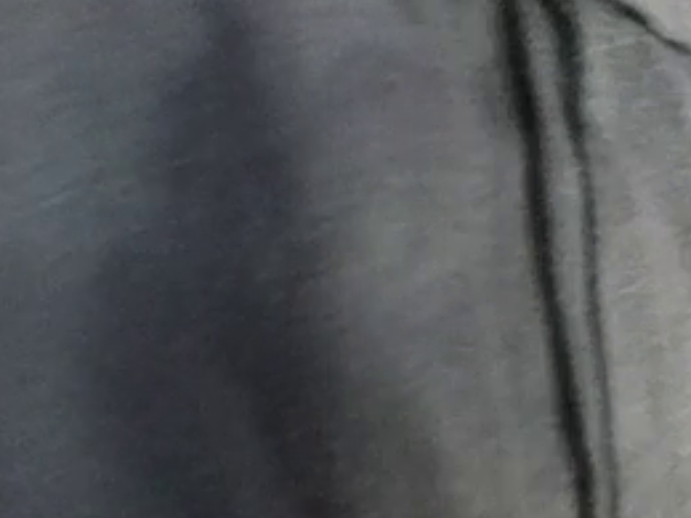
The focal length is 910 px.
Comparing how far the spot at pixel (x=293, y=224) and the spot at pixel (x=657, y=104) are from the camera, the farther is the spot at pixel (x=657, y=104).
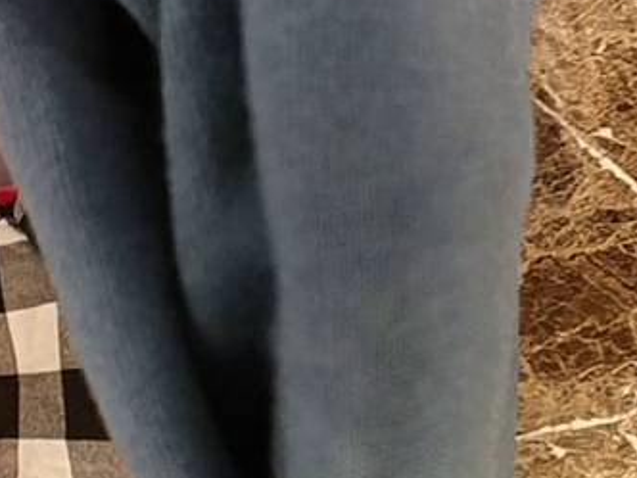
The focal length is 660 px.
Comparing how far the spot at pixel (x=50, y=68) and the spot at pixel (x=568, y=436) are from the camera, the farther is the spot at pixel (x=568, y=436).
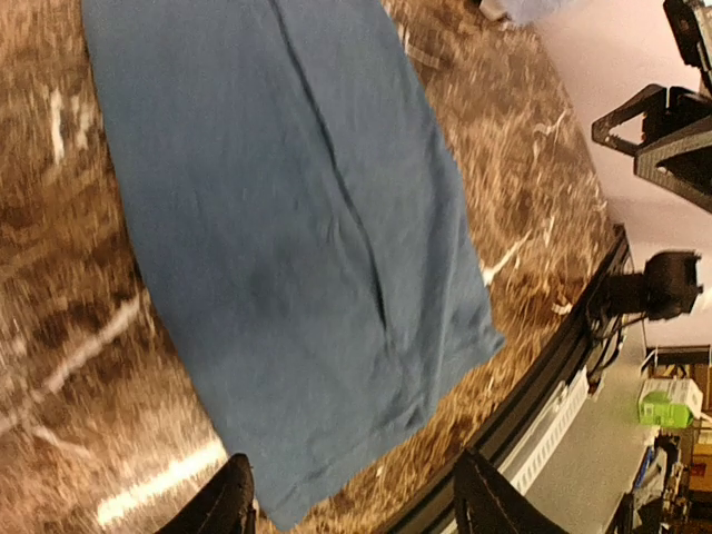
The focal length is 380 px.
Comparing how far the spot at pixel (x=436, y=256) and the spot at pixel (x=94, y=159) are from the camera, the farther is the spot at pixel (x=436, y=256).
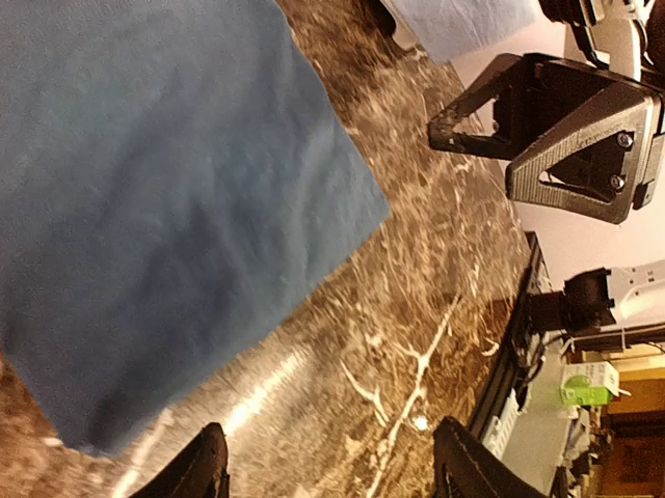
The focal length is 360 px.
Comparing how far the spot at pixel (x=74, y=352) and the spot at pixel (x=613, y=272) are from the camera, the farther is the spot at pixel (x=613, y=272).
